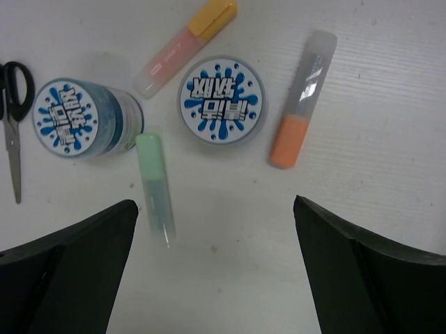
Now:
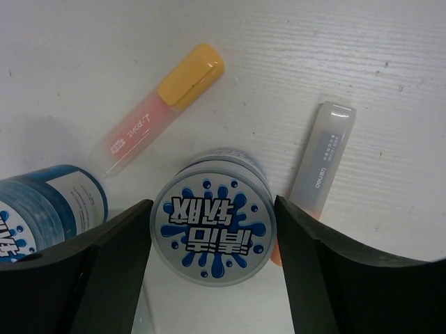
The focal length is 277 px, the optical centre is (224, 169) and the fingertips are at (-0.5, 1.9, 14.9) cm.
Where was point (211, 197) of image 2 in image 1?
[220, 76]
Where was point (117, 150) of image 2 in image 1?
[155, 72]
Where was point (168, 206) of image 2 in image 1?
[190, 84]
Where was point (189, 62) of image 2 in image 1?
[212, 4]
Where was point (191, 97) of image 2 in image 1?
[212, 30]
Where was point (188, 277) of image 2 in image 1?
[202, 139]
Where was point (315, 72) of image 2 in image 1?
[305, 11]
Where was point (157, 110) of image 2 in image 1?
[187, 40]
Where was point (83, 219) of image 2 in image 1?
[128, 121]
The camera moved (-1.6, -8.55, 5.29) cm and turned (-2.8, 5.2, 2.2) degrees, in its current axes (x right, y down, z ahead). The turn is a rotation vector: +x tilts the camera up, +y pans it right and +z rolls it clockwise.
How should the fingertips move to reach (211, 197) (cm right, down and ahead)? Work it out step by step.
Match in image 1: (220, 76)
Lens distortion: small
Without the rotation = (220, 76) rotated by (2.8, -5.2, -2.2) degrees = (191, 61)
Disparity in y = 61 - 197 = -136 px
Pixels from centre = 61 - 169 = -108 px
Depth = (focal length · move down - pixels from centre · move ahead) / disparity = (277 · (-8.55) - (-108) · 5.29) / (-136) = (-2368.35 - (-571.32)) / (-136) = -1797.03 / (-136) = 13.2 cm
Right of the camera = (x - centre x) · depth / focal length = (211 - 224) · 13.2 / 277 = -0.6 cm
Down from the camera = (y - centre y) · depth / focal length = (197 - 169) · 13.2 / 277 = 1.3 cm
From the fingertips = (right, down, depth) - fingertips = (-0.6, 1.3, 13.2) - (-0.5, 1.9, 14.9) = (-0.1, -0.6, -1.7) cm
Between the fingers? maybe
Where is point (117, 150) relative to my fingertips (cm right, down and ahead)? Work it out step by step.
Match in image 1: (155, 72)
Lens distortion: small
Without the rotation = (155, 72) rotated by (2.8, -5.2, -2.2) degrees = (122, 57)
Disparity in y = 57 - 150 = -93 px
Pixels from centre = 57 - 169 = -112 px
Depth = (focal length · move down - pixels from centre · move ahead) / disparity = (277 · (-8.55) - (-112) · 5.29) / (-93) = (-2368.35 - (-592.48)) / (-93) = -1775.87 / (-93) = 19.1 cm
Right of the camera = (x - centre x) · depth / focal length = (117 - 224) · 19.1 / 277 = -7.4 cm
Down from the camera = (y - centre y) · depth / focal length = (150 - 169) · 19.1 / 277 = -1.3 cm
From the fingertips = (right, down, depth) - fingertips = (-7.4, -1.3, 19.1) - (-0.5, 1.9, 14.9) = (-6.9, -3.2, 4.2) cm
Between the fingers? no
